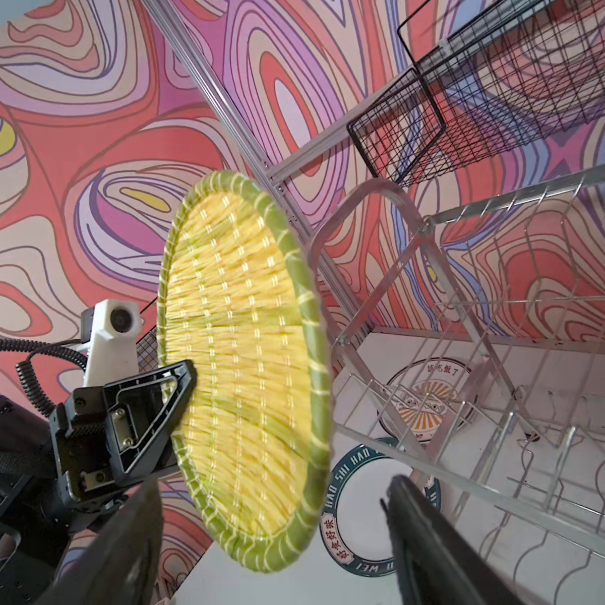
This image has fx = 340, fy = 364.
Question: What side-to-side motion aligns the claw with the yellow woven plate at 240,318, in centimeters? Leave out the unit. Use signs: + is right.
Answer: -1.3

Question: Tool tip moves 13 centimeters along its heading. Still short of the yellow woven plate at 240,318 afterwards? Reply YES or NO.
Answer: NO

